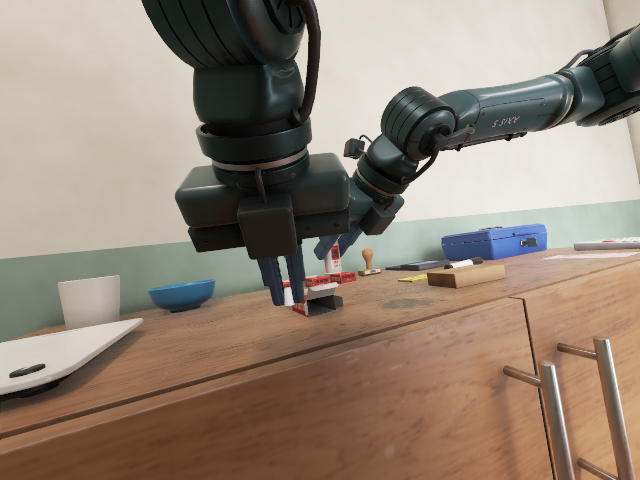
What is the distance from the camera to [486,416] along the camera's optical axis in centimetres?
24.8

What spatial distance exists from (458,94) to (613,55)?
0.199m

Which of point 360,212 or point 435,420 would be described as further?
point 360,212

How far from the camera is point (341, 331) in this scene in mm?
247

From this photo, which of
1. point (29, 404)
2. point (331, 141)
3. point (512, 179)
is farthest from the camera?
point (512, 179)

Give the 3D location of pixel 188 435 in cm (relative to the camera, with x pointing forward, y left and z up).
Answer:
(16.0, 8.2, -12.1)

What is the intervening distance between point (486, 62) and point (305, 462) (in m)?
1.523

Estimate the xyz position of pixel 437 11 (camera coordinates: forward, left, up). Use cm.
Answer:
(104.8, -47.8, 93.0)

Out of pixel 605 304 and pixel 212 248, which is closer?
pixel 212 248

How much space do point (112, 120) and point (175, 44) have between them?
2.189 feet

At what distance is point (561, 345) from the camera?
0.292 meters

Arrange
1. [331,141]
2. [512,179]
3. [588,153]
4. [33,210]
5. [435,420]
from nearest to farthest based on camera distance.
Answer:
[435,420], [33,210], [331,141], [512,179], [588,153]

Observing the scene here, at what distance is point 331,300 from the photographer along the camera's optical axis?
345mm

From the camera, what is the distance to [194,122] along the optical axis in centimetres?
67.2

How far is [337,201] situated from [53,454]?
21.1 centimetres

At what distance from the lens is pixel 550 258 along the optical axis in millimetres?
562

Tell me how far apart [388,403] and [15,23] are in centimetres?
100.3

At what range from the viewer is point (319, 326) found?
0.274 meters

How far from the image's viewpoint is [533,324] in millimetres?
285

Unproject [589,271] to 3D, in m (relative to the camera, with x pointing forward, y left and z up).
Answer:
(0.374, -0.392, -0.046)

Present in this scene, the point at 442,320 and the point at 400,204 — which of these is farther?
the point at 400,204

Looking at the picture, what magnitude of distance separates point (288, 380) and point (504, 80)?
5.041 ft

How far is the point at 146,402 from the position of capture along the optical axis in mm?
162
